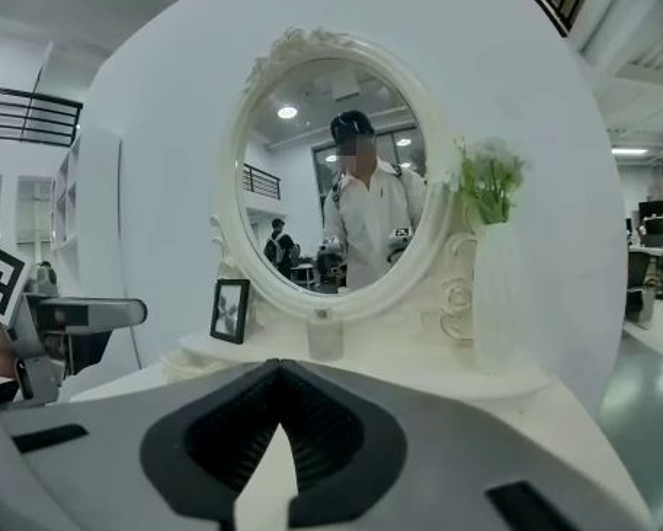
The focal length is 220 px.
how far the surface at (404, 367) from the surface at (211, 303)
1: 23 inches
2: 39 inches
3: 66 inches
1: 23 inches
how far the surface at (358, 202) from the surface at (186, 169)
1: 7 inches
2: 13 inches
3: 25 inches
3: 25 inches
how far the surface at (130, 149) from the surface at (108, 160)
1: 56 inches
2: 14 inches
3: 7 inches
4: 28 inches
3: 7 inches
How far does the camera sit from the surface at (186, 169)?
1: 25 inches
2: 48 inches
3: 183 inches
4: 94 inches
1: 25 inches
